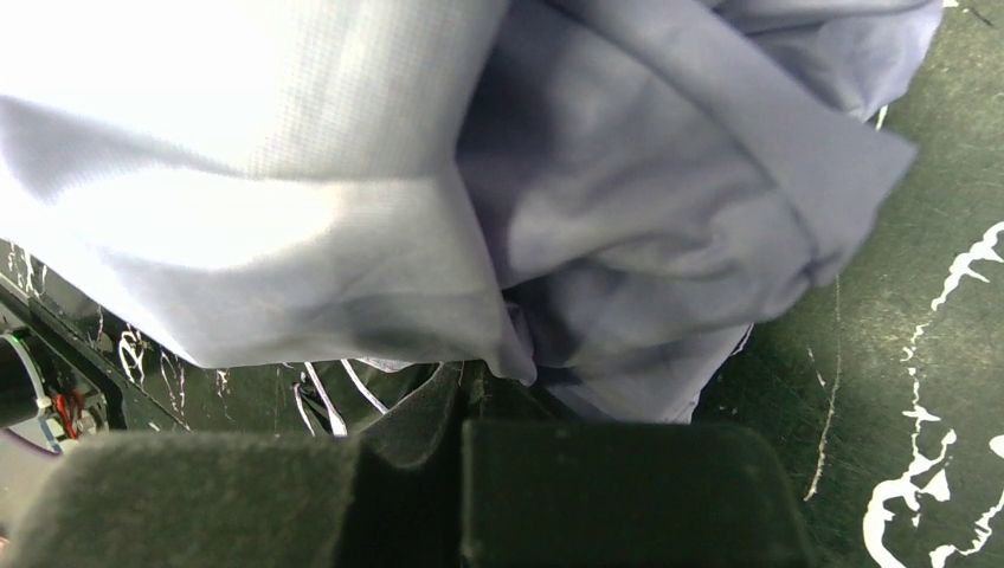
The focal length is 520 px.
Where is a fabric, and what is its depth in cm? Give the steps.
Pixel: (528, 186)
Edges: (10, 210), (875, 210)
Size in the image = 875 − 10 = 865 px
Physical size ≈ 15.2 cm
Depth = focal length × physical size ÷ size in the image = 520 × 15.2 ÷ 865 = 9.1 cm
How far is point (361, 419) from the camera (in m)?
0.20
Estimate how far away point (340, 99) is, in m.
0.07
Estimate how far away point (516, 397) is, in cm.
9.7
